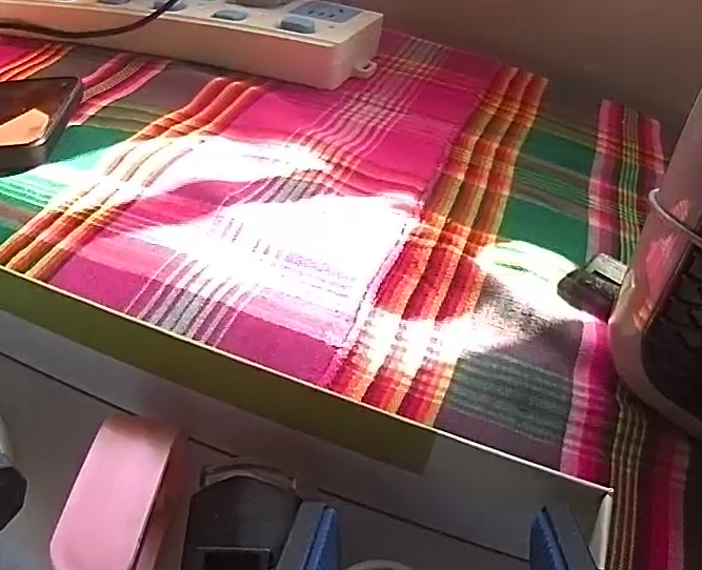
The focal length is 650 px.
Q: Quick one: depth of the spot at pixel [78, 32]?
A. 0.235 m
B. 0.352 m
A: B
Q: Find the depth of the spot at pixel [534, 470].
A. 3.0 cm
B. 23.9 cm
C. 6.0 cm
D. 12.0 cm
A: D
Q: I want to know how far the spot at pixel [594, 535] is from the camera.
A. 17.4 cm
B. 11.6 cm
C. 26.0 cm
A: B
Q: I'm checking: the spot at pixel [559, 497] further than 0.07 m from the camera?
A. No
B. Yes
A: B
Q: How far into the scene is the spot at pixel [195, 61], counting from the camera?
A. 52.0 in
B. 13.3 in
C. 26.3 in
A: B
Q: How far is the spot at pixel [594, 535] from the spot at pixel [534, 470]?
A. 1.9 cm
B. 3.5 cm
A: A
